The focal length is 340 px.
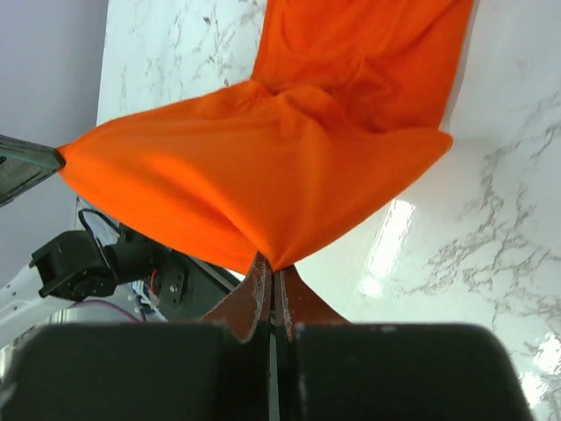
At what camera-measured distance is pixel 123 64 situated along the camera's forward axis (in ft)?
1.86

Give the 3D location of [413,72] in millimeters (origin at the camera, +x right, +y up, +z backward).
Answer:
(103, 106, -260)

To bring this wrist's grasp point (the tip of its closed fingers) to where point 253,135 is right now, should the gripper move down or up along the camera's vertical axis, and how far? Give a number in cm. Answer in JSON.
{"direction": "up", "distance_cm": 7.0}

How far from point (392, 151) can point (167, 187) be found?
5.79 inches

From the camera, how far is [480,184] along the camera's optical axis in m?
0.24

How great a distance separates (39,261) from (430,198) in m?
0.46

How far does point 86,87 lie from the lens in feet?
2.18

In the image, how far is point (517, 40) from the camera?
224mm

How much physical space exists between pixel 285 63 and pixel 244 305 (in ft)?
0.97

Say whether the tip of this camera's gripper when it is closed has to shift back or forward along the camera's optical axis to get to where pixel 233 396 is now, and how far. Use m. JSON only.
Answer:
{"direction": "back", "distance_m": 0.102}

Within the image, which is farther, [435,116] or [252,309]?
[435,116]

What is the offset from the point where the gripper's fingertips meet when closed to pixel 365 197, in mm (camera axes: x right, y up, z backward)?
(48, 28, -33)

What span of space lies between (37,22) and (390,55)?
2.012 ft

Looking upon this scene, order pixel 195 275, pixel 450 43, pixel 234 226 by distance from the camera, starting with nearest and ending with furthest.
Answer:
pixel 234 226
pixel 450 43
pixel 195 275

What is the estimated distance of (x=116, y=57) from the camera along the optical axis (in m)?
0.58

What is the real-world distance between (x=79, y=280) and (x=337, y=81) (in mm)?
388

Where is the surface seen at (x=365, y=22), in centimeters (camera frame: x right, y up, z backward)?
(7.1, 15.5, -28.0)

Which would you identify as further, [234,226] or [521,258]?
[521,258]

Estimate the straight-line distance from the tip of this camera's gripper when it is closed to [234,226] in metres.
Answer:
0.02

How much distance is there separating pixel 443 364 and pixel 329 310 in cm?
5.5

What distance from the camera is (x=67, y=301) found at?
0.44 metres

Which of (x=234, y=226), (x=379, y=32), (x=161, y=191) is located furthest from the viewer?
(x=379, y=32)

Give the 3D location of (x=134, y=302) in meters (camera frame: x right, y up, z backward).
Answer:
(-0.254, -0.160, -0.600)

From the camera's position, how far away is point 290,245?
0.446ft

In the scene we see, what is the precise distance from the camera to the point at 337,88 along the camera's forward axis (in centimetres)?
29.2

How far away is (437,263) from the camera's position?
0.882 feet

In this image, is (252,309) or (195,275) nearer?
(252,309)
